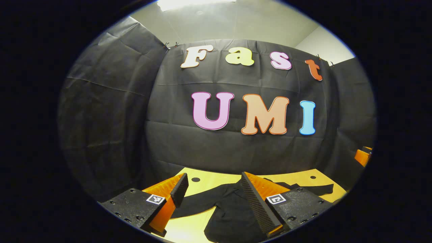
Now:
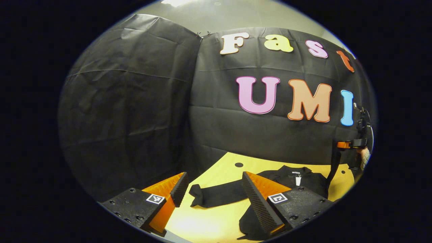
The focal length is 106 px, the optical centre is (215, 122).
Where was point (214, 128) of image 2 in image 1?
[168, 144]
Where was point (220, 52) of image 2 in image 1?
[181, 65]
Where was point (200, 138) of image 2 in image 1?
[156, 153]
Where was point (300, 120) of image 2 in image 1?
[254, 134]
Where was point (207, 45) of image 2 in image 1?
[171, 57]
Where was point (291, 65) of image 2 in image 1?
[248, 80]
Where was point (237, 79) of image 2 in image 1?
[193, 95]
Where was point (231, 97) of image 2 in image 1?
[186, 113]
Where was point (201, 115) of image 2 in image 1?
[156, 130]
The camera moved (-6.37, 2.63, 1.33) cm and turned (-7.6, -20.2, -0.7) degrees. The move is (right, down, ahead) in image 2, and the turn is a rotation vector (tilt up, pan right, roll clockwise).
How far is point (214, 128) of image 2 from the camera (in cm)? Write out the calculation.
Match in image 1: (168, 144)
Lens distortion: too large to triangulate
Depth: about 81.8 cm
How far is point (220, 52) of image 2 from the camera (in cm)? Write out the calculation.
Match in image 1: (181, 65)
Lens distortion: too large to triangulate
Depth: about 74.4 cm
